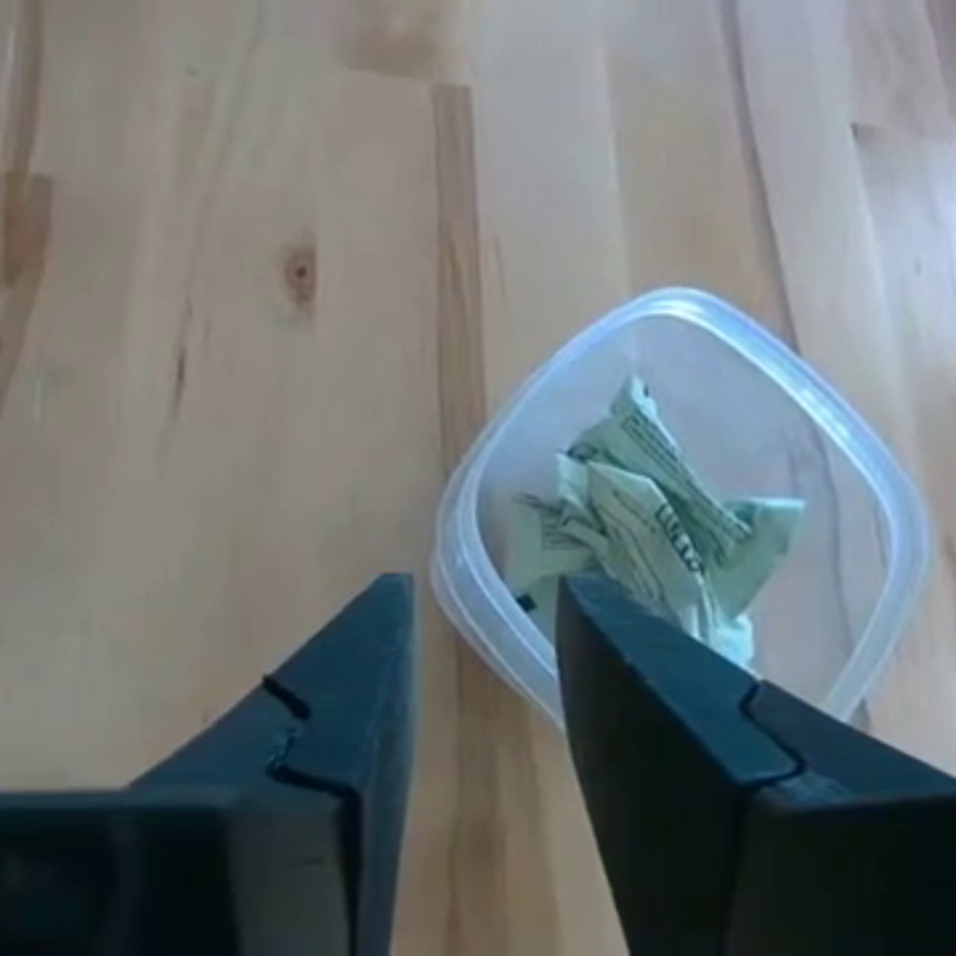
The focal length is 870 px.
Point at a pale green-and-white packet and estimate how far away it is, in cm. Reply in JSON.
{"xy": [689, 548], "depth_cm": 18.1}
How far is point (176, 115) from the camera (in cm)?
22.2
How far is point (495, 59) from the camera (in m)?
0.26
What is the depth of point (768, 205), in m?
0.26
